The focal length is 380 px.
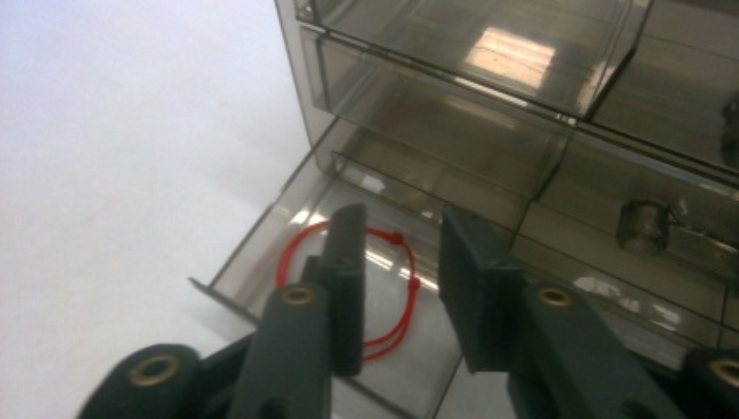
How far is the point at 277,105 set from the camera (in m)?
0.19

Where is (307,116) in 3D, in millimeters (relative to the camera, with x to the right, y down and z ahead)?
(-22, -33, 136)

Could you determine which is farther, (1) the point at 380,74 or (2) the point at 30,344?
(2) the point at 30,344

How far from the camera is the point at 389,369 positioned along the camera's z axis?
0.13 meters

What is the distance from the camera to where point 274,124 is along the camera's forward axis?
0.18m

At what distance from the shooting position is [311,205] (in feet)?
0.53

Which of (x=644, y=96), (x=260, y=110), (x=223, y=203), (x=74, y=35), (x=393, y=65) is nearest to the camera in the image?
(x=644, y=96)

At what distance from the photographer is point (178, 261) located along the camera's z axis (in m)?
0.15

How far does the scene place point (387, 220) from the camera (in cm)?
15.6

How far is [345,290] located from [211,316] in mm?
91

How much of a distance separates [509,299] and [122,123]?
20.0cm

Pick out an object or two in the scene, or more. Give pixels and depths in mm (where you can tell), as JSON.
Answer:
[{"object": "open drawer", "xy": [253, 262], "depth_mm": 149}, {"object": "red string bracelet", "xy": [413, 285]}, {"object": "red cord", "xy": [384, 288]}]

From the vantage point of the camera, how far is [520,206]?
15.5cm

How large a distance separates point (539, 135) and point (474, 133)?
0.061 feet

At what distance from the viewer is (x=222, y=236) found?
15.5 cm

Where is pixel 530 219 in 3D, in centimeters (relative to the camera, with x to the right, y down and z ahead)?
(6.5, 0.4, 15.2)

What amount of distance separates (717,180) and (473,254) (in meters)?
0.05

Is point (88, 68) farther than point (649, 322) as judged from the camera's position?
Yes
